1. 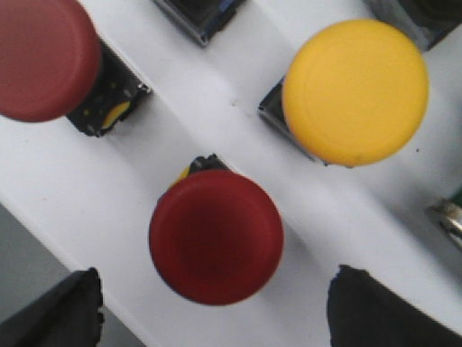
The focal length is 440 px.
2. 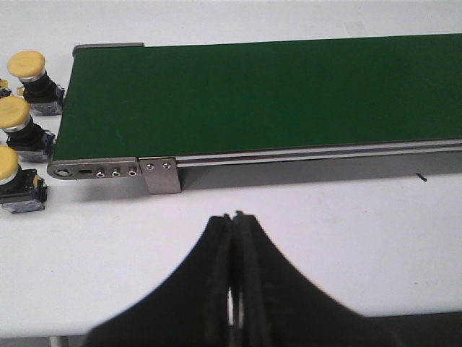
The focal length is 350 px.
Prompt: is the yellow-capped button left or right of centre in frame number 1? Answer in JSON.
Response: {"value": "right"}

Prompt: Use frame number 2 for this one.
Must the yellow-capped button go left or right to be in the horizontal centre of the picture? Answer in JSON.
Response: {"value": "right"}

